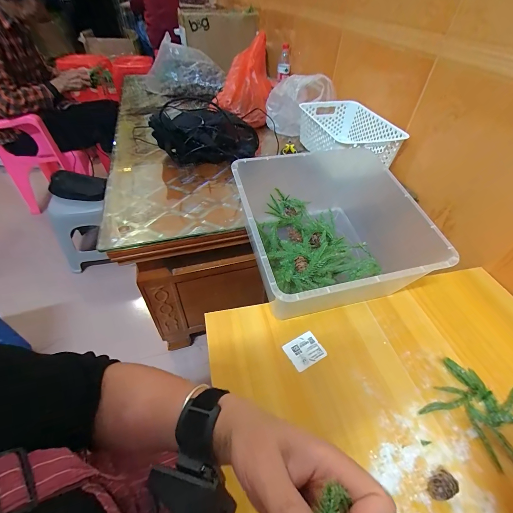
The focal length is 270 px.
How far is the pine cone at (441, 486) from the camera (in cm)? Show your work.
Endpoints: (431, 473), (453, 497)
Physical span ≈ 3.8 cm
Span in pixels = sqrt((453 - 431)^2 + (497 - 473)^2) = 33 px
Distance = focal length * physical span / span in pixels = 270 * 3.8 / 33 = 31.1 cm
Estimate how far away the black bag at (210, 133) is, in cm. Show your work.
Endpoints: (152, 136), (256, 132)
Physical span ≈ 31.2 cm
Span in pixels = sqrt((256 - 152)^2 + (136 - 132)^2) = 104 px
Distance = focal length * physical span / span in pixels = 270 * 31.2 / 104 = 81.0 cm
